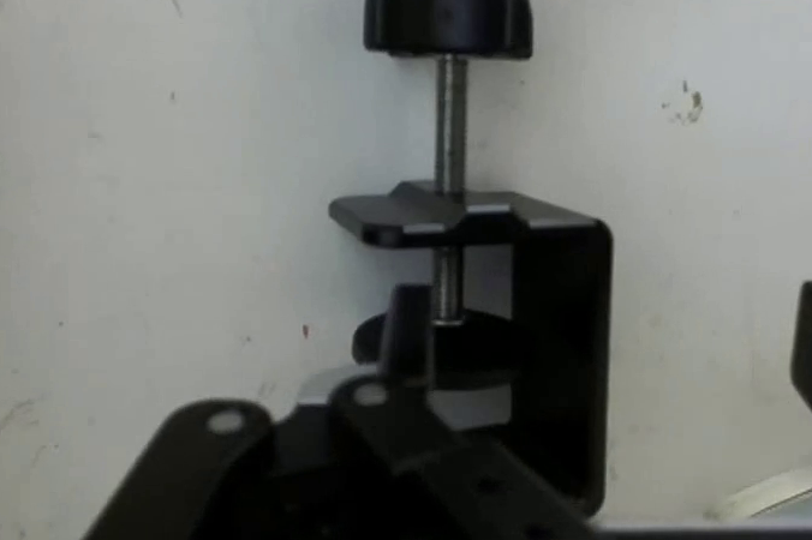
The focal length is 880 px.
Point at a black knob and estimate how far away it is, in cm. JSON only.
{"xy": [449, 9], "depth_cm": 18.4}
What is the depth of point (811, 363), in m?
0.16
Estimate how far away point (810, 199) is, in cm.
26.0
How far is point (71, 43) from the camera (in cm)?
19.3
